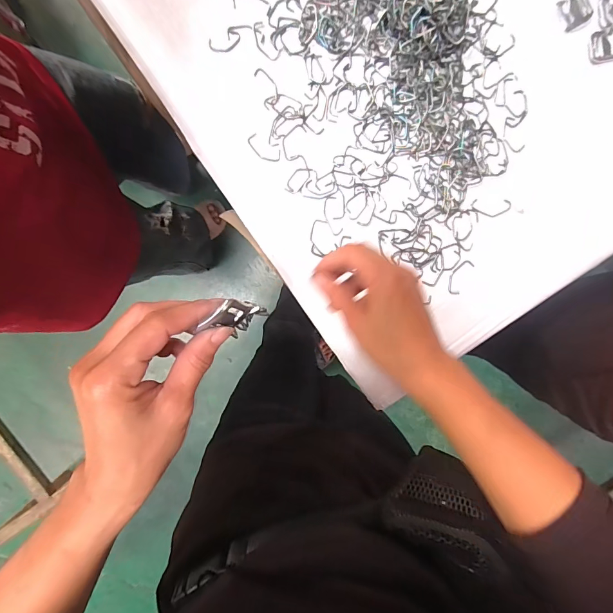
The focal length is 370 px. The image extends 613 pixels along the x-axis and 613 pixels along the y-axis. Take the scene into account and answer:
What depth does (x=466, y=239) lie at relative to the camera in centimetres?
40.8

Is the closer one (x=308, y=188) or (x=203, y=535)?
(x=203, y=535)

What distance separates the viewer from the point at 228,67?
1.238 ft

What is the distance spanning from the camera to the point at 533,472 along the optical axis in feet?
0.761

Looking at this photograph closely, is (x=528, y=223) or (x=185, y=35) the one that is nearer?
(x=185, y=35)

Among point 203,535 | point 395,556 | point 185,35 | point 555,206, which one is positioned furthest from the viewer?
point 555,206

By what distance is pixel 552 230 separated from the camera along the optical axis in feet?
1.348

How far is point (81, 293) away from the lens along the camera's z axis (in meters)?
0.412

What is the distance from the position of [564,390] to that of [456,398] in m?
0.329

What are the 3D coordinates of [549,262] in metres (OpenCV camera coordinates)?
(0.273, -0.049, 0.414)

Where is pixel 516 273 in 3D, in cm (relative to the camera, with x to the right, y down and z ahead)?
(23.4, -3.6, 41.1)

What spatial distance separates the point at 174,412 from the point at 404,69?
391 mm

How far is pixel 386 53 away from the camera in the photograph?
0.378 metres

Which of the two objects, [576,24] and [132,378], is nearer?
[132,378]

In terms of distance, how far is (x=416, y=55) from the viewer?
0.376 metres

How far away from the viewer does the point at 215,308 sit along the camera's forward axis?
22.1 centimetres

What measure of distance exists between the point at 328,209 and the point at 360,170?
5.3 centimetres

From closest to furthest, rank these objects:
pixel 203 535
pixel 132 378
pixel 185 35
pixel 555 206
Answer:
1. pixel 132 378
2. pixel 203 535
3. pixel 185 35
4. pixel 555 206

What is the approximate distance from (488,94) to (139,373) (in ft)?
1.413

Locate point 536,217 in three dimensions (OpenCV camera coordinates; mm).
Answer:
(254, -98, 408)

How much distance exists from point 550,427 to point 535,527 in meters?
1.274

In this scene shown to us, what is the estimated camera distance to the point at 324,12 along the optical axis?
0.373m

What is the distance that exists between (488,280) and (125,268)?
422mm
